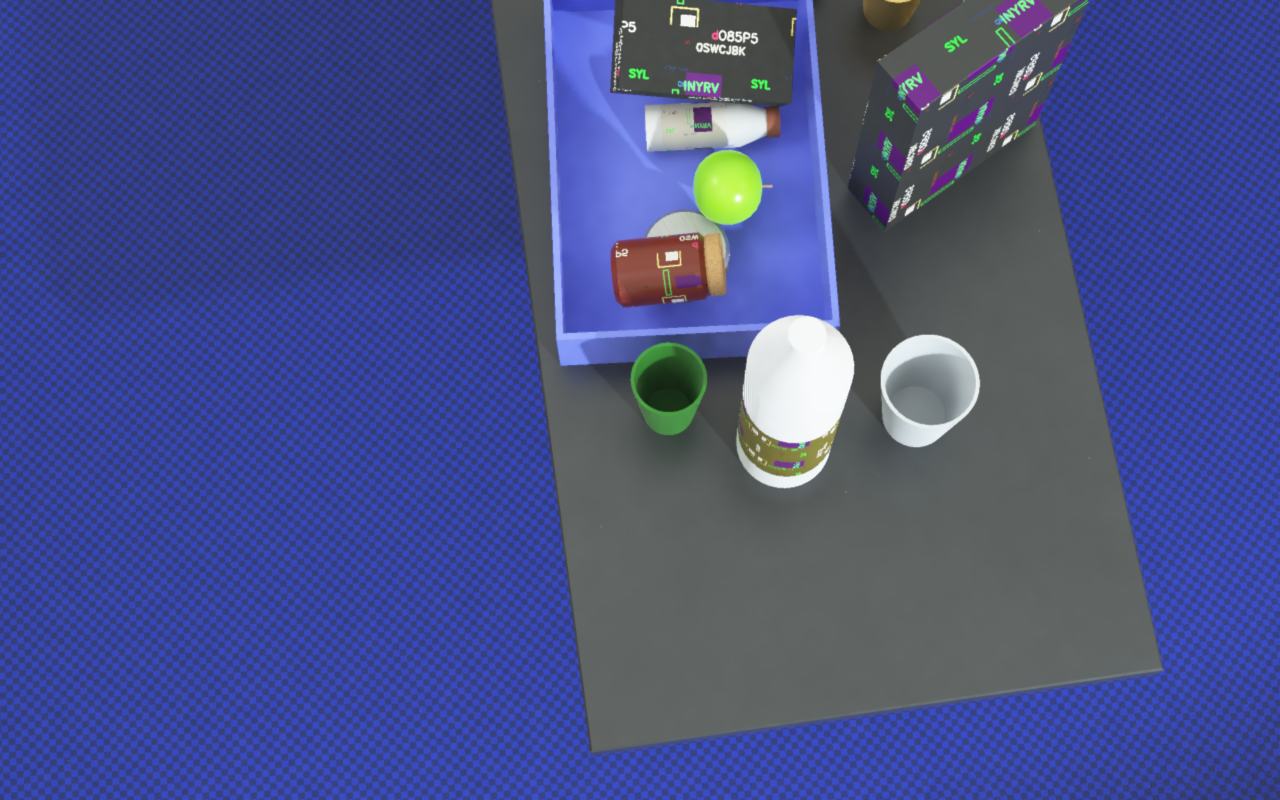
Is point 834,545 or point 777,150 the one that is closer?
point 834,545

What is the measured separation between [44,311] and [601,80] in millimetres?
959

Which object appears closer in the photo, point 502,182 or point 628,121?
point 628,121

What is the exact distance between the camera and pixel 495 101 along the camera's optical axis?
2554mm

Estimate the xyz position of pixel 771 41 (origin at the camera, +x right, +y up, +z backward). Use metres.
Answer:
(0.125, 0.341, -1.806)

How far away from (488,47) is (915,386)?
1.023 metres

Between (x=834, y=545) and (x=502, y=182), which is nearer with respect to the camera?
(x=834, y=545)

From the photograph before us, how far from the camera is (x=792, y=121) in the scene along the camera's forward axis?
187.9 cm

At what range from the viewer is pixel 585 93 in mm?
1890

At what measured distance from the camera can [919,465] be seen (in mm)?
1777

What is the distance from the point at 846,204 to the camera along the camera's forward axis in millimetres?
1855

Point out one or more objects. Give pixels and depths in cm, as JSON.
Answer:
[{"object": "cup", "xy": [926, 389], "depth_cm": 179.5}]

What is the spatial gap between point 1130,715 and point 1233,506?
30.0cm

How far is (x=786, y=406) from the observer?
1.544 m

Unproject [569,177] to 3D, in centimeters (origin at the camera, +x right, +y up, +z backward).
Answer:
(-6.9, 21.8, -186.4)

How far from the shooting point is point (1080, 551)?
68.95 inches

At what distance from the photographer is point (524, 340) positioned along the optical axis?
245.4cm

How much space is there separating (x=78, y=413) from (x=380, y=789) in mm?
625
